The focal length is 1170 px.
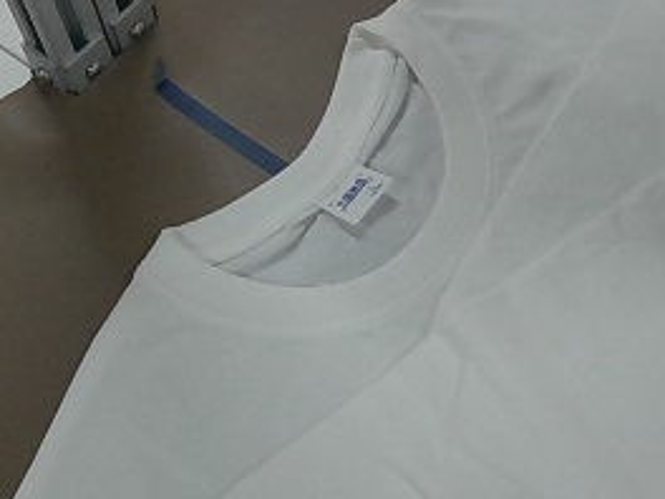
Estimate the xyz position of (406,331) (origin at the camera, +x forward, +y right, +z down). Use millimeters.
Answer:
(519, 33, 36)

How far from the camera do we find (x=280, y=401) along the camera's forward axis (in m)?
0.51

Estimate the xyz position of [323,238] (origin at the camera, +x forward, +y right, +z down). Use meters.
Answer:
(0.547, -0.004, -0.005)

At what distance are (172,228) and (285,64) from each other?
11.0 cm

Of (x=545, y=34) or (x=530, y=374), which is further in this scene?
(x=545, y=34)

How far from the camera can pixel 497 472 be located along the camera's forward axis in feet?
1.58

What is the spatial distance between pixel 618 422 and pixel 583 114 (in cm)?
15.8

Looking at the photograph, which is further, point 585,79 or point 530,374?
point 585,79

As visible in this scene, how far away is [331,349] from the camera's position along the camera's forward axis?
51.8cm

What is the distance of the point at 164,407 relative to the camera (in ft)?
1.68

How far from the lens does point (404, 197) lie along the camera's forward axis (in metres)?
0.55

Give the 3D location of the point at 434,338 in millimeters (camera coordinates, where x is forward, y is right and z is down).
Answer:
(515, 45, 39)

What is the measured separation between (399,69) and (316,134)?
0.187ft

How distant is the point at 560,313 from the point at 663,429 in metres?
0.07

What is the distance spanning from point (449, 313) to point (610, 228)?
0.279ft

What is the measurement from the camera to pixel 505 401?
0.50 meters

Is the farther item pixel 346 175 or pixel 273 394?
pixel 346 175

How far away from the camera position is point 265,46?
609mm

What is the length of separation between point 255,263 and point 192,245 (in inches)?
1.27

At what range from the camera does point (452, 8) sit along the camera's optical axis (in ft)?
2.00

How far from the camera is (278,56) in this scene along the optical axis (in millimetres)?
604
